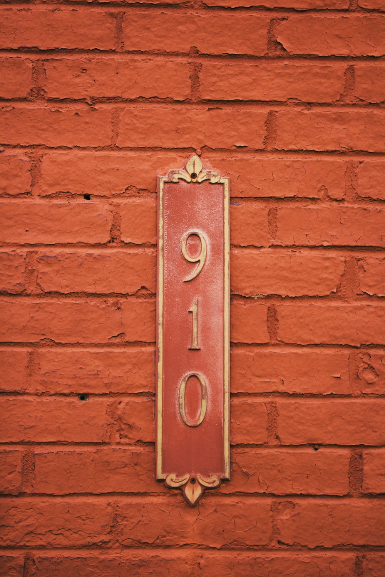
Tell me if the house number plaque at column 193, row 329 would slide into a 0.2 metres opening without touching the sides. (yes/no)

yes

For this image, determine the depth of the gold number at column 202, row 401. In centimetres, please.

73.6

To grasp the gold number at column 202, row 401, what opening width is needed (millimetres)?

37

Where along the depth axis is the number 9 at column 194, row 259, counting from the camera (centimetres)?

74.7

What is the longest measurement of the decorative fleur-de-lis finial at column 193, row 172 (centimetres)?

6.8

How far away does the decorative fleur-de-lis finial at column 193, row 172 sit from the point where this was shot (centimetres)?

75.8

